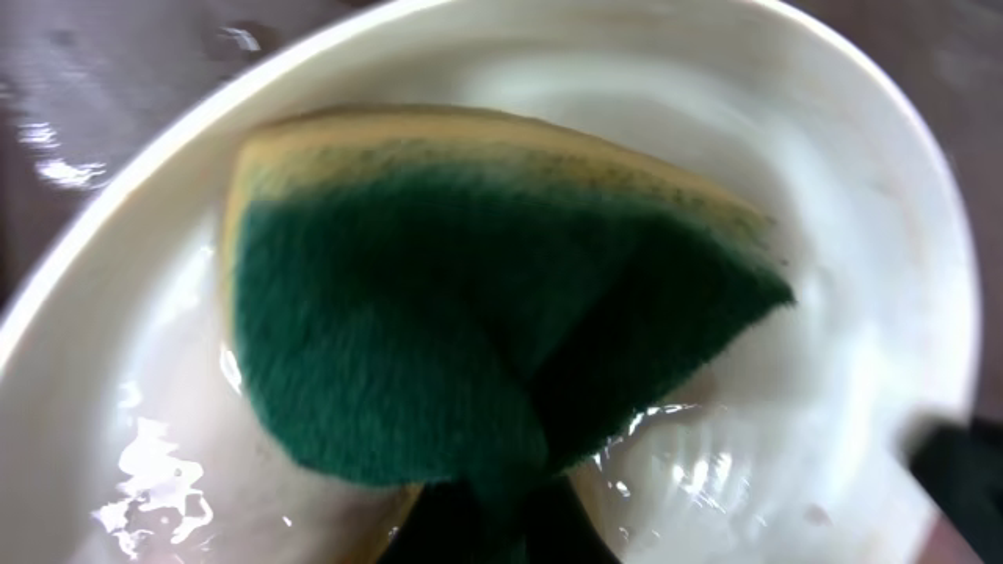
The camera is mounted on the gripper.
Suppose you stand behind the camera facing the same way. Which shoulder, right or left, is the plate at (749, 475) farther from? -> left
If you cut the photo in half but wanted to keep the part of the plate at (749, 475), which half would you keep, right or left? -> right
